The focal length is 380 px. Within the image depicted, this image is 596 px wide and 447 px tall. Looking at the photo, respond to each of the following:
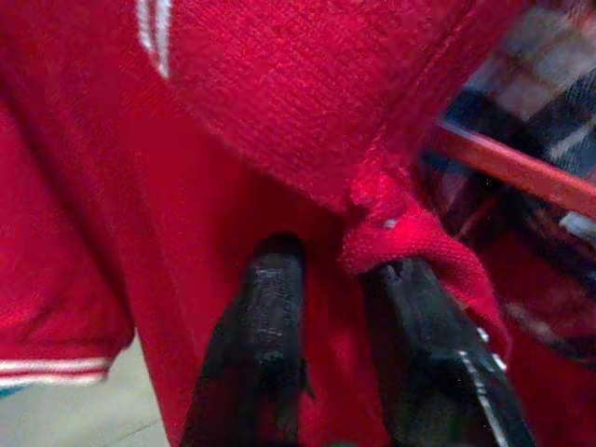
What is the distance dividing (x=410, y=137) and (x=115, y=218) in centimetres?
11.8

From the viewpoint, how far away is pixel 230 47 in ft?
0.212

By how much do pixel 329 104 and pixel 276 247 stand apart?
0.029m

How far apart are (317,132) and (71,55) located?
101 millimetres

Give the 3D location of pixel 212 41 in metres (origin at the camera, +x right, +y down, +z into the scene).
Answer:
(-0.016, -0.031, 0.065)

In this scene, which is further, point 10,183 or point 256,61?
point 10,183

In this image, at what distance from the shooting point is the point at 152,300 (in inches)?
6.45

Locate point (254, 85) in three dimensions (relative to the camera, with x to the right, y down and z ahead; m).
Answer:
(-0.008, -0.024, 0.065)

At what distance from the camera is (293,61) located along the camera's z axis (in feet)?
0.209

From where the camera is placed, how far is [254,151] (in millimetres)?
68

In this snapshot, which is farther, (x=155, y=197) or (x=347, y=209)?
(x=155, y=197)

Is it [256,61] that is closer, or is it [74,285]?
[256,61]

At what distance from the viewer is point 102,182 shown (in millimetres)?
139

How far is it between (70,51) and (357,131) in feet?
0.348

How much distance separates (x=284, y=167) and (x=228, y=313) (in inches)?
1.10

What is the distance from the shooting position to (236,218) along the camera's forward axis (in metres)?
0.112

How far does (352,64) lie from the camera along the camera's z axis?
6.3 cm

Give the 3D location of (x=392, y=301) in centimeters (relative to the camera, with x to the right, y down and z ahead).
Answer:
(1.5, 1.3, 6.5)

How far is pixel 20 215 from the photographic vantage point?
138 mm

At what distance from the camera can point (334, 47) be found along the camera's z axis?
0.063 meters

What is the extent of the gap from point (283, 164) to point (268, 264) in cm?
1.9
